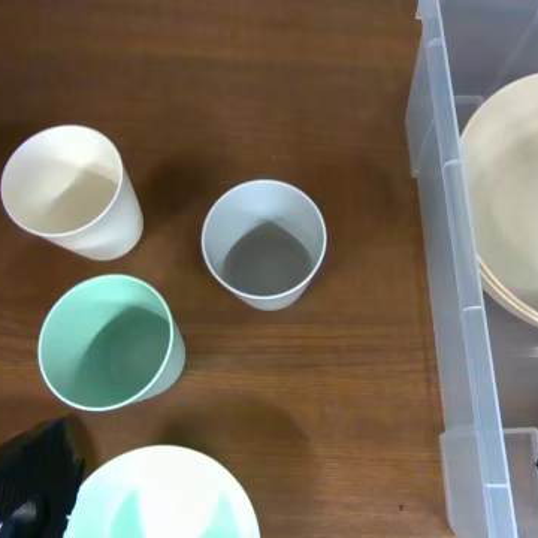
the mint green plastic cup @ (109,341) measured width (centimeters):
9.5
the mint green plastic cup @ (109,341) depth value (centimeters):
34.6
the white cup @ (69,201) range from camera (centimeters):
35.8
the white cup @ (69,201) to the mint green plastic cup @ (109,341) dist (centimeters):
10.9
